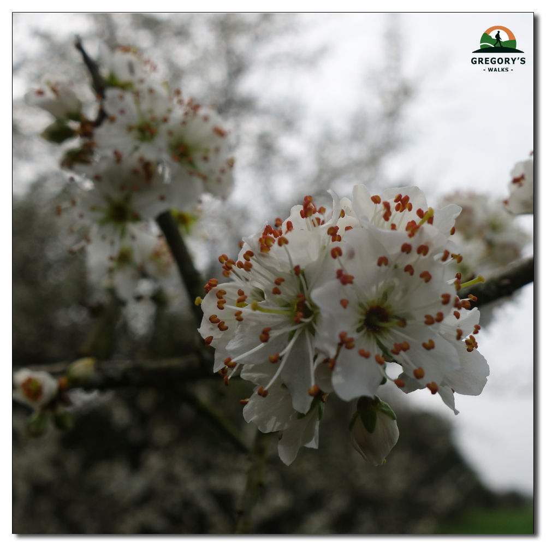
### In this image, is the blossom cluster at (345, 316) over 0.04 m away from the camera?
Yes

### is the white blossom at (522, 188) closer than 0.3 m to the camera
Yes

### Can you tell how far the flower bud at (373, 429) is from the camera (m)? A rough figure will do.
Approx. 0.10 m

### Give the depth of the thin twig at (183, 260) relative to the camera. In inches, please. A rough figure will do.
Approx. 6 in

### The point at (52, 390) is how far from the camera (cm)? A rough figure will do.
Approx. 15 cm

